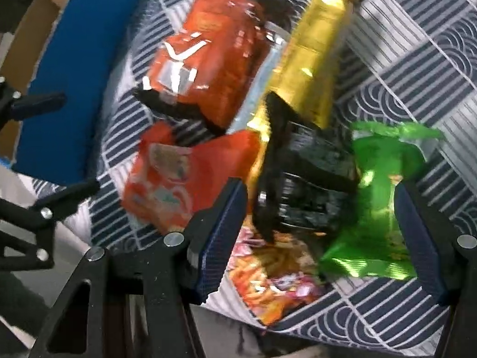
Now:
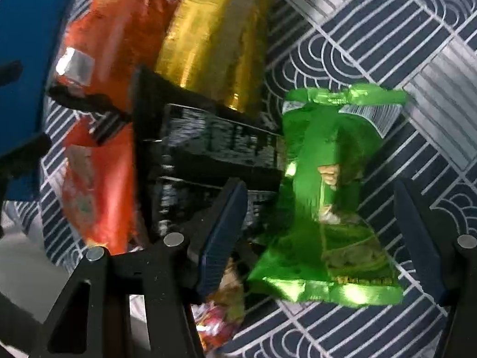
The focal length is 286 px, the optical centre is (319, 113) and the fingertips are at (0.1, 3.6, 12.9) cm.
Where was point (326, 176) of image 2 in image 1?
[395, 181]
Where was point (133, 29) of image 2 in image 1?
[229, 54]
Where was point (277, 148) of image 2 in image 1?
[350, 163]
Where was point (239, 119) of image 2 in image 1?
[328, 139]
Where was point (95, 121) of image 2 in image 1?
[170, 126]
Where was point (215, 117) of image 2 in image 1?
[316, 136]
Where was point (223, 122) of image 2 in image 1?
[320, 140]
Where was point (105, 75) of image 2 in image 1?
[204, 89]
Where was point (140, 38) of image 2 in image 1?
[234, 63]
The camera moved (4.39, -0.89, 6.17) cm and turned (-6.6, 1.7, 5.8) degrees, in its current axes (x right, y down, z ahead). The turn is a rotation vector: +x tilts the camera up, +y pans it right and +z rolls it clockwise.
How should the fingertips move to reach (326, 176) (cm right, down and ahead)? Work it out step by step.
In image 1: (395, 181)
Lens distortion: too large to triangulate
Depth ≈ 12.4 cm
Right of the camera = (x − centre x) × depth / focal length = (326 − 319) × 12.4 / 286 = 0.3 cm
Down from the camera = (y − centre y) × depth / focal length = (176 − 113) × 12.4 / 286 = 2.7 cm
From the fingertips = (right, down, depth) − fingertips = (0.3, 2.7, 12.4) − (0.1, 3.6, 12.9) = (0.2, -0.9, -0.5) cm
Between the fingers? yes
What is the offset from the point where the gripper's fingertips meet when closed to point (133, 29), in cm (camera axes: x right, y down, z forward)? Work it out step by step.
In image 1: (229, 54)
Lens distortion: too large to triangulate
Depth ≈ 16.8 cm
Right of the camera ≈ -13.5 cm
Down from the camera ≈ -6.1 cm
From the fingertips = (right, down, depth) − fingertips = (-13.5, -6.1, 16.8) − (0.1, 3.6, 12.9) = (-13.6, -9.7, 3.9) cm
Between the fingers? no
